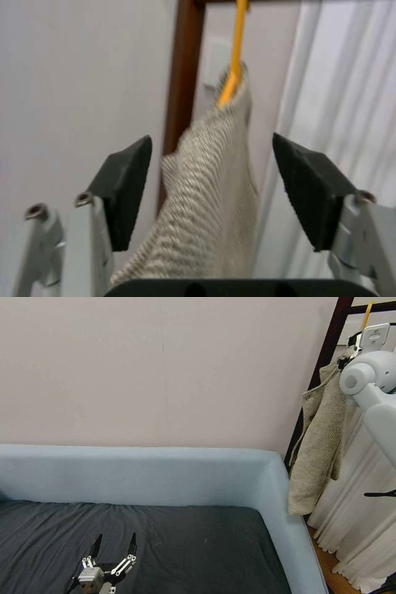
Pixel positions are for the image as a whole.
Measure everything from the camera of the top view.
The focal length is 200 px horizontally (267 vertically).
1. Could you estimate how far the point at 395,104 is from the camera?
38.7 cm
2. If you stretched a string from the point at 395,104 straight to the point at 330,153, how long would it be?
13.7 cm
3. Camera-to-point at 330,153 range?
48.8 cm
